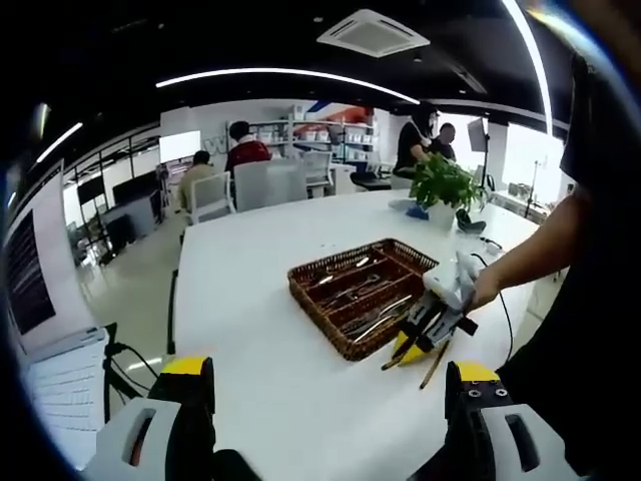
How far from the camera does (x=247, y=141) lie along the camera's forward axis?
1835mm

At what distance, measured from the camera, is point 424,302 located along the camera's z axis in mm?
322

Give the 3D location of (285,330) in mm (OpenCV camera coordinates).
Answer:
(-89, 139, 385)

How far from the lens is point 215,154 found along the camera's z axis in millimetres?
3684

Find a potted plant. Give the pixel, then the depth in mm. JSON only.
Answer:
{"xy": [438, 185], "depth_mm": 781}

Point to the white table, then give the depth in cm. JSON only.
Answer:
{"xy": [240, 301], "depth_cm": 44.6}

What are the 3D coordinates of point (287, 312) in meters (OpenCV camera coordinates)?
(-0.092, 0.113, 0.428)

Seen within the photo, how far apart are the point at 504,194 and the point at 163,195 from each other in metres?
6.247

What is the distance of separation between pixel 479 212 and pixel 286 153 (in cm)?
420.7

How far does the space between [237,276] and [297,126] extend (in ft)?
15.301

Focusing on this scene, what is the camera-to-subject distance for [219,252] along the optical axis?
25.41 inches

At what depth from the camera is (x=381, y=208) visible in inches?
42.12

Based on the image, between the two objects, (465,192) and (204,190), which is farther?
(204,190)

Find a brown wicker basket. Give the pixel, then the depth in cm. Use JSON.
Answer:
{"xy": [296, 289], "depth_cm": 43.1}

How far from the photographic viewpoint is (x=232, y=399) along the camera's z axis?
245 mm

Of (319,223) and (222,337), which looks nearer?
(222,337)

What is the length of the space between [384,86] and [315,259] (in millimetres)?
5020

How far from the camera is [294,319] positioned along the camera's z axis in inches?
16.21

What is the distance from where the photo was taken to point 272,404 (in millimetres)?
250

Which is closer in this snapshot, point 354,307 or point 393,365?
point 393,365
